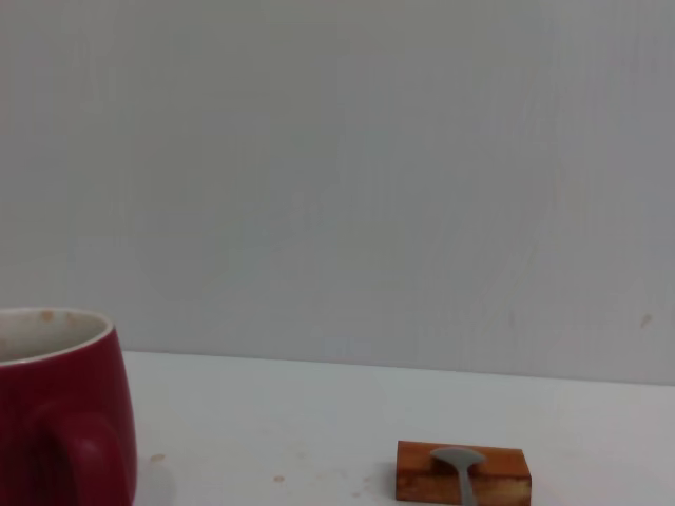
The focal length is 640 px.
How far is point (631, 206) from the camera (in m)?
0.42
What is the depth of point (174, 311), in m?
0.48
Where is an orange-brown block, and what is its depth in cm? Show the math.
Pixel: (425, 480)
Opposite edges: (397, 470), (531, 479)
Size in pixels = sqrt((531 - 397)^2 + (479 - 470)^2) = 134 px
Real size ≈ 5.9 cm
Distance = focal length * real size / size in pixels = 640 * 5.9 / 134 = 28.2 cm
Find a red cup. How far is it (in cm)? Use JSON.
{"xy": [66, 416], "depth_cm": 21.3}
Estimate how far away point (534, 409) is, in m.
0.40
